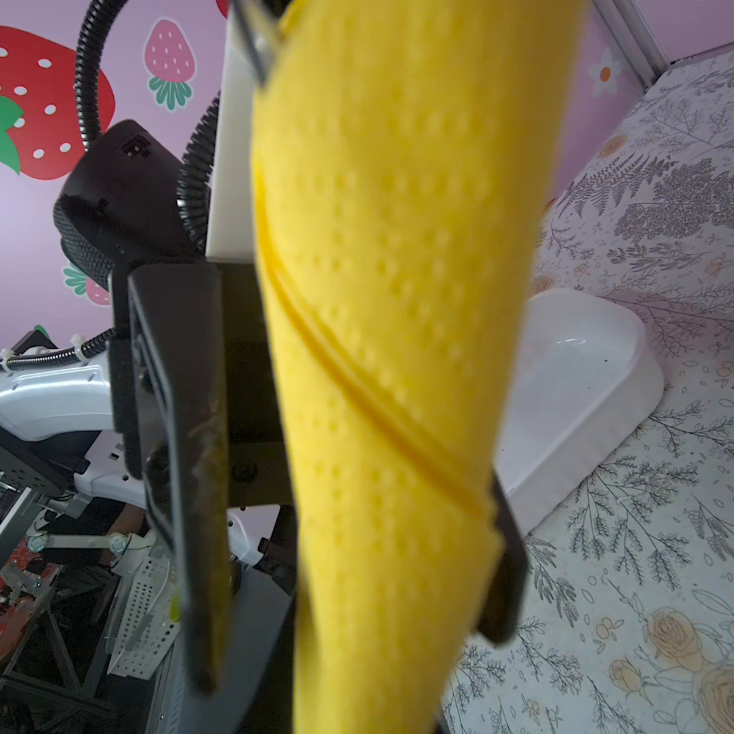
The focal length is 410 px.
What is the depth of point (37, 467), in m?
0.355
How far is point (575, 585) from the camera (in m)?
0.319
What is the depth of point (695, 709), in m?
0.235
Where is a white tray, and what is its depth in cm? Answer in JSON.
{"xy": [588, 378], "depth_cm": 41.0}
